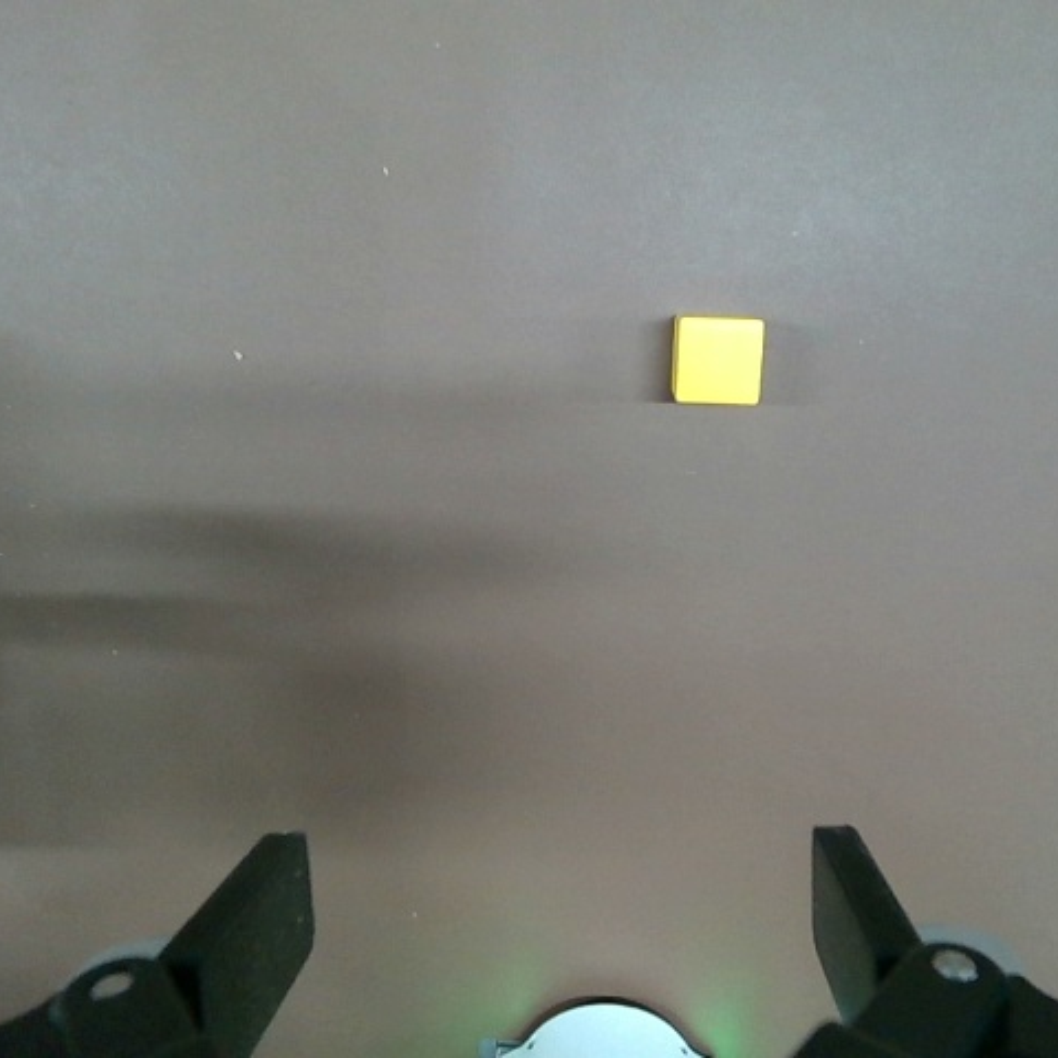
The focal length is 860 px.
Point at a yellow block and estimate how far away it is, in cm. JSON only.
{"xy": [717, 362], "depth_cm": 52.2}
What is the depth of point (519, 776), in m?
0.64
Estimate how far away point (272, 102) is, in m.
0.51
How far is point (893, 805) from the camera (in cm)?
64.5
